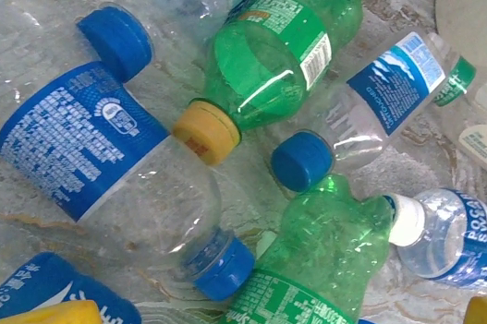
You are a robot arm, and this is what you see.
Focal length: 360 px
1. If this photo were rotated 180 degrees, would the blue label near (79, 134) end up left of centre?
no
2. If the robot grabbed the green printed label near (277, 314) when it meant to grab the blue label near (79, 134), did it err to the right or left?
right
